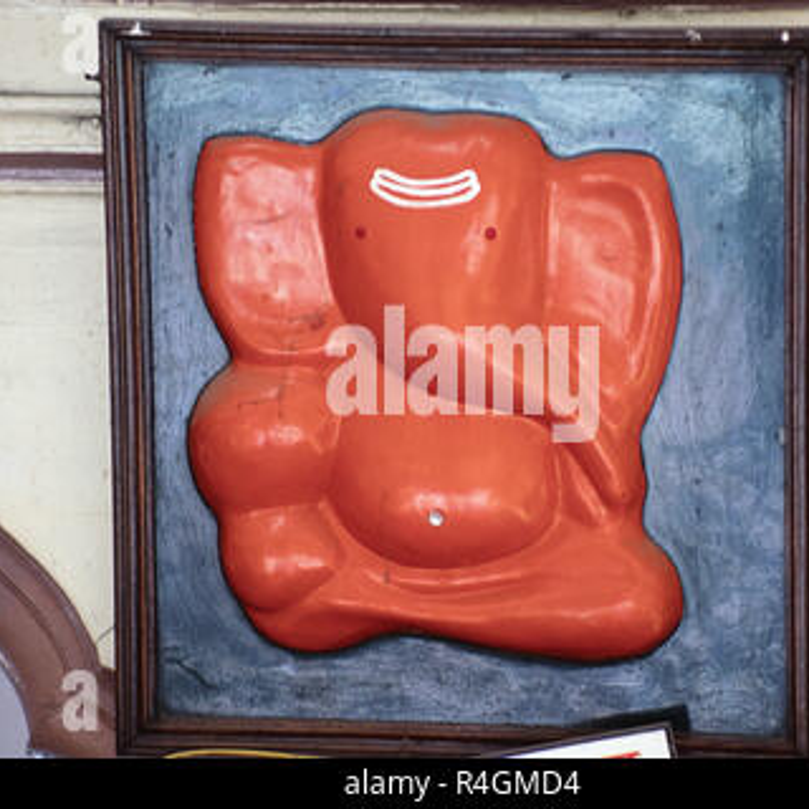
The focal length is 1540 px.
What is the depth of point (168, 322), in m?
1.753
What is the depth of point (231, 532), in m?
1.746
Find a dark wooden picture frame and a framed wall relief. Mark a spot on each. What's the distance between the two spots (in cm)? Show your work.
Dark wooden picture frame: at (466, 51), depth ≈ 171.9 cm
Framed wall relief: at (466, 385), depth ≈ 172.3 cm
Offset in the image plane ≈ 37.4 cm
Depth offset = 172.3 - 171.9 = 0.4 cm
Straight-line distance = √(offset in the image plane² + depth offset²) = √(37.4² + 0.4²) = 37.4 cm
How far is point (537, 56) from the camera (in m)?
1.718
